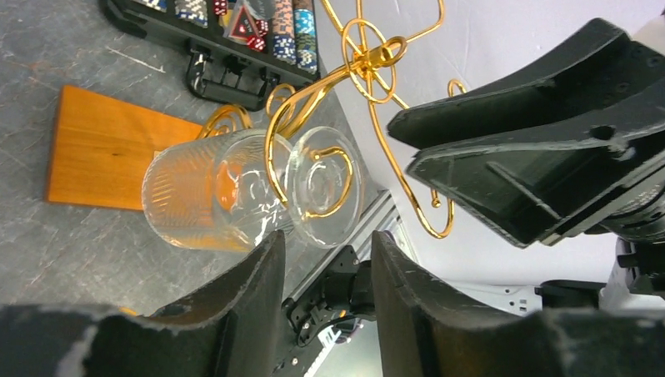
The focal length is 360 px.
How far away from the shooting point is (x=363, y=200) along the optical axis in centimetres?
77.3

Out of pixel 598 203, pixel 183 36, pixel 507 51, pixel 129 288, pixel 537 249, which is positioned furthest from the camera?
pixel 537 249

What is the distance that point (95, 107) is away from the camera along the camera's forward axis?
0.380m

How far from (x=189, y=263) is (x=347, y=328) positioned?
0.325 m

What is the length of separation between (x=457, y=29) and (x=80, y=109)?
57.4 centimetres

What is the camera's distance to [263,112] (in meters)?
0.583

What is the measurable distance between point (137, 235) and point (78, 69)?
191mm

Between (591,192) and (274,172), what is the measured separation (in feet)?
0.477

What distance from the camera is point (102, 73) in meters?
0.409

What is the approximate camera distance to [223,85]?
507mm

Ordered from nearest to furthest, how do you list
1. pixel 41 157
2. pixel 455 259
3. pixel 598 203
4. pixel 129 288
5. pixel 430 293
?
1. pixel 430 293
2. pixel 598 203
3. pixel 41 157
4. pixel 129 288
5. pixel 455 259

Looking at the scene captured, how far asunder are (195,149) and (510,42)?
1.921ft

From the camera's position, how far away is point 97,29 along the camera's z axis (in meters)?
0.412

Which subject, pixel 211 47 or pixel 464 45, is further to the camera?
pixel 464 45

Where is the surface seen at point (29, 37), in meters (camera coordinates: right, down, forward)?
(-0.304, -0.152, 0.362)

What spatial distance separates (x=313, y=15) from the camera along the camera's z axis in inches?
24.74

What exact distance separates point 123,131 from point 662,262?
0.494 metres

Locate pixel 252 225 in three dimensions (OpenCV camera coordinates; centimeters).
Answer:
(-4.1, 1.9, 18.7)

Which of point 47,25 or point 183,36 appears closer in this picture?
point 47,25

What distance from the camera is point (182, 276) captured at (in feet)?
1.455

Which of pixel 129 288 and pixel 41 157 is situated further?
pixel 129 288

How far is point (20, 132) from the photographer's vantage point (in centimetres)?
34.4

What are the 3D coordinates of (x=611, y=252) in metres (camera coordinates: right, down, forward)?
(0.513, 0.118, 0.651)
